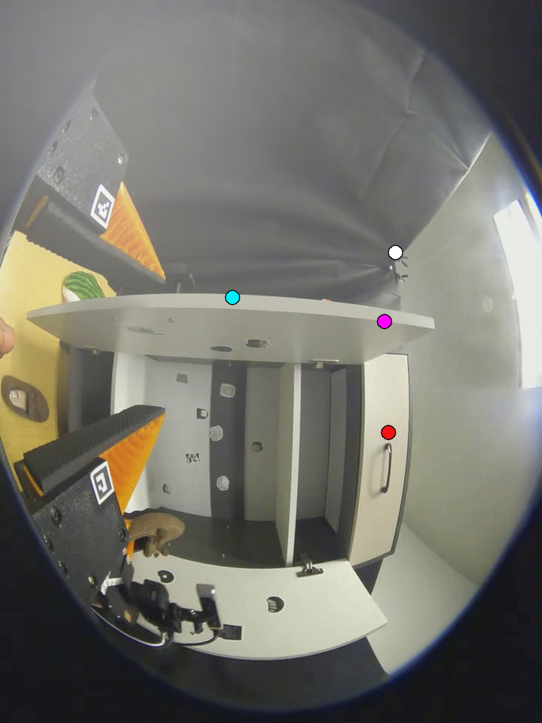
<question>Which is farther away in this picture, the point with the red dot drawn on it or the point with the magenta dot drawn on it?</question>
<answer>It's the point with the red dot drawn on it.</answer>
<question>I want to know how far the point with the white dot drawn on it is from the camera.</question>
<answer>The camera is 0.811 m from the point with the white dot drawn on it.</answer>
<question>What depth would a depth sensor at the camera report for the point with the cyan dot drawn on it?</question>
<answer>Approximately 0.209 m.</answer>
